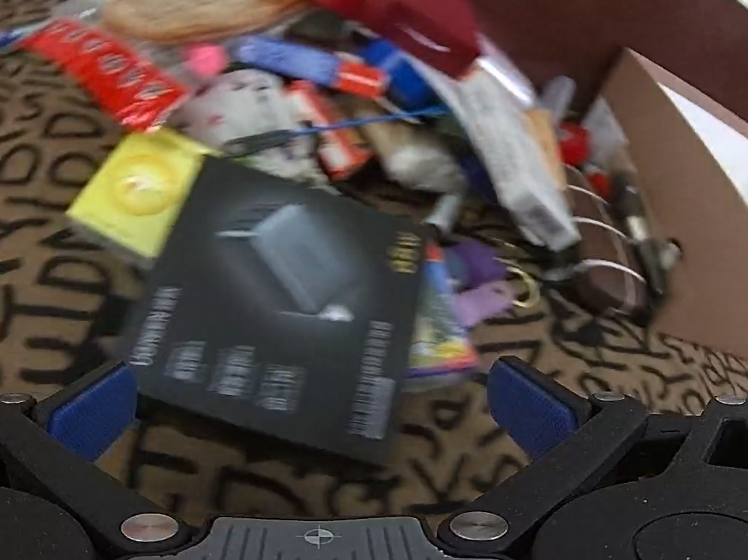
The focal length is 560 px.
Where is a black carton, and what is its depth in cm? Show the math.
Pixel: (285, 299)
Edge pixels: (151, 267), (412, 351)
Apparent size = sqrt((412 - 151)**2 + (351 - 267)**2) = 274 px
Actual size ~ 9.8 cm
Distance = focal length * actual size / apparent size = 560 * 9.8 / 274 = 20.0 cm
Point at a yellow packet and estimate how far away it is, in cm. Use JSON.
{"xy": [142, 191], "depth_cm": 25.9}
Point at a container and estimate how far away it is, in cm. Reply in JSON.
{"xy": [742, 262], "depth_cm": 30.4}
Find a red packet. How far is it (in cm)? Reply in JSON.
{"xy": [112, 75], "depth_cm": 26.3}
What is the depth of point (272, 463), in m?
0.21
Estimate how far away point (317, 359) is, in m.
0.19
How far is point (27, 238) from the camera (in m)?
0.25
